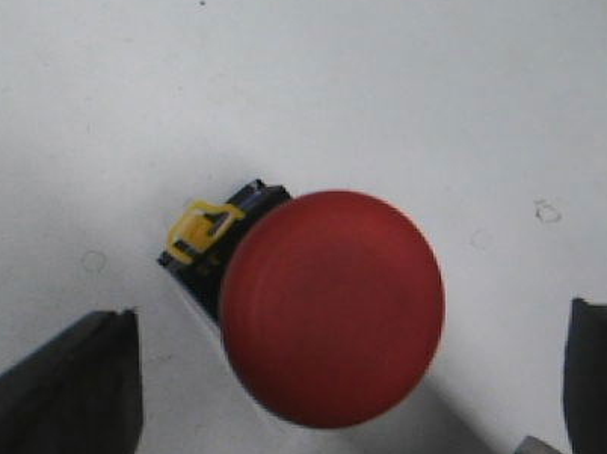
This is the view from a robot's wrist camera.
I'm curious how wide the red button at pixel column 332, row 302 is.
The real-world width of the red button at pixel column 332, row 302 is close to 3.8 cm.
Let me know the depth of the red button at pixel column 332, row 302.
The estimated depth of the red button at pixel column 332, row 302 from the camera is 12.1 cm.
